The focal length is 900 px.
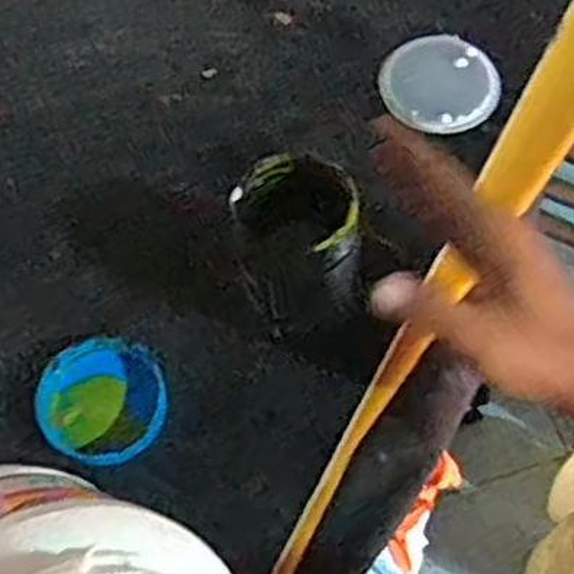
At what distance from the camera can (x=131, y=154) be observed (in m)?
0.544

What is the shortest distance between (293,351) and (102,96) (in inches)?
8.19

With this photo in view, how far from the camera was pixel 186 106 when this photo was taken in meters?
0.552

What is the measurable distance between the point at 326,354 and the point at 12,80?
276 millimetres

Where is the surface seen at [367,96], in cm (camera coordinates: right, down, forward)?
(4.9, -11.6, 53.9)

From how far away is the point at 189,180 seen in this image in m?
0.531

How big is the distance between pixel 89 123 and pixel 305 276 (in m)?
0.179

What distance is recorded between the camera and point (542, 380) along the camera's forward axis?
39.0cm

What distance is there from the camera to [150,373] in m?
0.471

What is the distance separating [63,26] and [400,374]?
0.323m

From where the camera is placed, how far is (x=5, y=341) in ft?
1.616

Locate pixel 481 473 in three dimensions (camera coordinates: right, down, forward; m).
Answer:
(0.298, 0.281, 1.387)

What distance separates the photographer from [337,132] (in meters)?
0.532

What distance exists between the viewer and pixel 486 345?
0.384m

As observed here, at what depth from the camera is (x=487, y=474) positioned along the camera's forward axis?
54.60 inches

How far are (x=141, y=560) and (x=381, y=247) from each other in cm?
29.7

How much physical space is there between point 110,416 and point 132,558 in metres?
0.238

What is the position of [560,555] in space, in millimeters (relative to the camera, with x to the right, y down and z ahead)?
(347, 338, 1158)
